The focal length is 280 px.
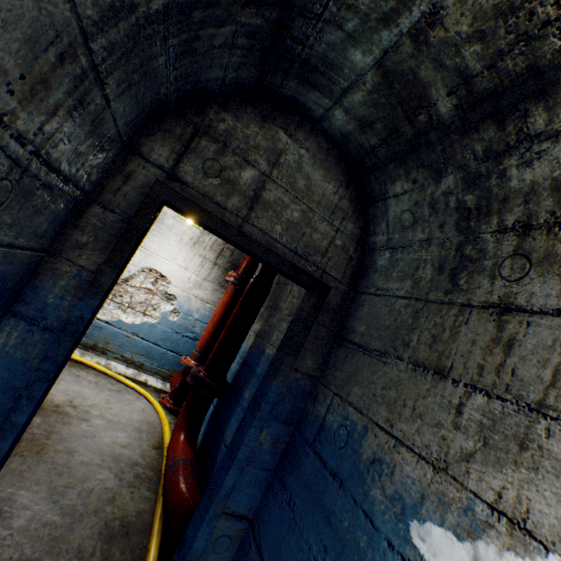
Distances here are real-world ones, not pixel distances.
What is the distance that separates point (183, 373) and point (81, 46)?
160 inches

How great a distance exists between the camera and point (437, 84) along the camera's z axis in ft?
4.02

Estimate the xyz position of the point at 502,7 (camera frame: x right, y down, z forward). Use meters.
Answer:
(0.74, -0.90, 0.93)

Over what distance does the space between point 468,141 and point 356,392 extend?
4.43 ft

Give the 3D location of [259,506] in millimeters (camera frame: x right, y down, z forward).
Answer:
(-136, 1434, 1782)

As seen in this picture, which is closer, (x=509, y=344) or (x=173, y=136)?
(x=509, y=344)

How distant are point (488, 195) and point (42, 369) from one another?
223 centimetres

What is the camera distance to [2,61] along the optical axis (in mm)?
638

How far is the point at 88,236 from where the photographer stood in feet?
4.72

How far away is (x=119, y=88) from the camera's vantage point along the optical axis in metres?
1.10

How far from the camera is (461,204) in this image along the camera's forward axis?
1.36 meters

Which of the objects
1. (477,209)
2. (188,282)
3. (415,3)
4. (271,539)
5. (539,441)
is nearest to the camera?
(539,441)

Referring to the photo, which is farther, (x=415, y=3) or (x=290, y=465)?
(x=290, y=465)

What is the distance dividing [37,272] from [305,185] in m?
1.56

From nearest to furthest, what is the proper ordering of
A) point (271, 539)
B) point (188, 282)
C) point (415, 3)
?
point (415, 3)
point (271, 539)
point (188, 282)

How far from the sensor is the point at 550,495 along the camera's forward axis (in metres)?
0.78

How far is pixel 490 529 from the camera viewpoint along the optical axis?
85cm

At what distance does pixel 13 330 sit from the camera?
1.34 m

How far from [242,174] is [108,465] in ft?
9.15

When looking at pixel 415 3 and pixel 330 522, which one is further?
pixel 330 522

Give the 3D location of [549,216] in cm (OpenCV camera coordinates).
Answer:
(100, -24, 104)

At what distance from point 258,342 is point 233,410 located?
2.42 feet

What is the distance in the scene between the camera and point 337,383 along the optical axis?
68.1 inches
